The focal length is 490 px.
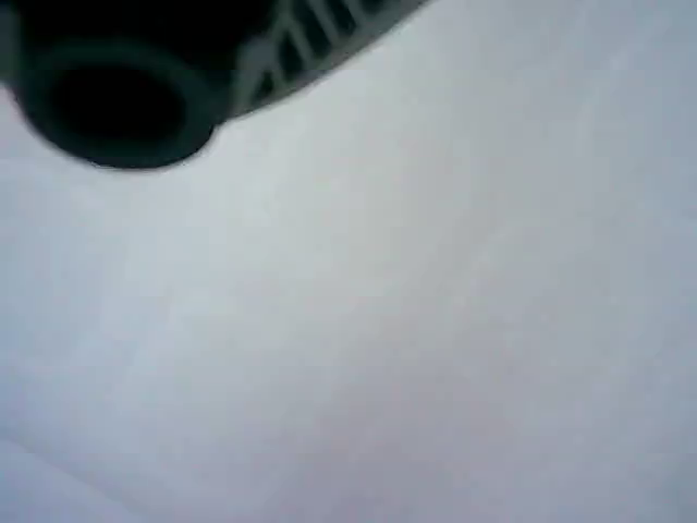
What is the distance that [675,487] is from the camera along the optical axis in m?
0.310

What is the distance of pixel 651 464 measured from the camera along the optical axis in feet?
1.024

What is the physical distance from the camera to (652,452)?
313 millimetres

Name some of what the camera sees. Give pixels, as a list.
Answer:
- black sleeve (115, 109)
